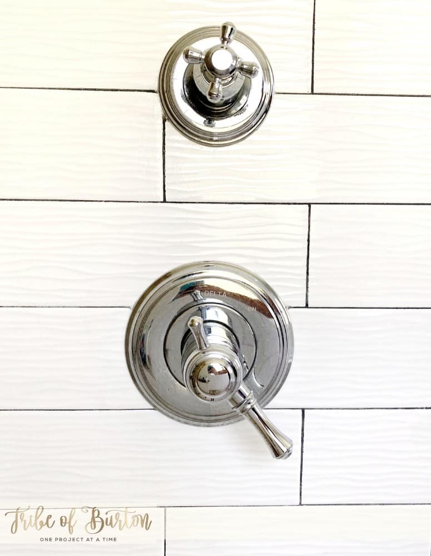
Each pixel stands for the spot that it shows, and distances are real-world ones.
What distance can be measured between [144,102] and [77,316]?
12.6 inches

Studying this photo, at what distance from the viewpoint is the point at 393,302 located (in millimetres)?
744

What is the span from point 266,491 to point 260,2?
2.36 feet

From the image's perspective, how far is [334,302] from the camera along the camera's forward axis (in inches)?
29.1

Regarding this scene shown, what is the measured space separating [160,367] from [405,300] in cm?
38

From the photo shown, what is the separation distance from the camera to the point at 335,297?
0.74m

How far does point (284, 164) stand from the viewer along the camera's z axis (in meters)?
0.70

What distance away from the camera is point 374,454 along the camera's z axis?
0.78 meters

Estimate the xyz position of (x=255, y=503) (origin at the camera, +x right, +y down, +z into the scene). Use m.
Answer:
(0.06, 0.36, 0.78)

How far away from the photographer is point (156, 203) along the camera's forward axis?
2.31ft

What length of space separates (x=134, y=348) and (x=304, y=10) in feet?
1.75

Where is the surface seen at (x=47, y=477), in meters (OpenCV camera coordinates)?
(-0.26, 0.31, 0.76)

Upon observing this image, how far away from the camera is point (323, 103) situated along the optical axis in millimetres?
695

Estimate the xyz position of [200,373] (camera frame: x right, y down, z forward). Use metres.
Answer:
(-0.02, 0.12, 0.63)

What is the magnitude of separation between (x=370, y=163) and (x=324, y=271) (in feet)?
0.56

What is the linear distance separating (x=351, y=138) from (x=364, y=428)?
17.4 inches

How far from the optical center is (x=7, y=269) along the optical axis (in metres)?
0.72

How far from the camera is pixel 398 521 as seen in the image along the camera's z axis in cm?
80
